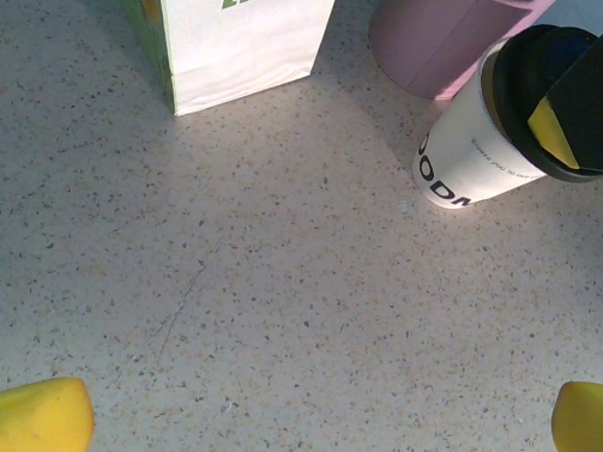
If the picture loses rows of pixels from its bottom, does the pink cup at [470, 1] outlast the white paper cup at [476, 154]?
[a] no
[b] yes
[b] yes
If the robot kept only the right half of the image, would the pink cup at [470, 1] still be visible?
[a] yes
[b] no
[a] yes
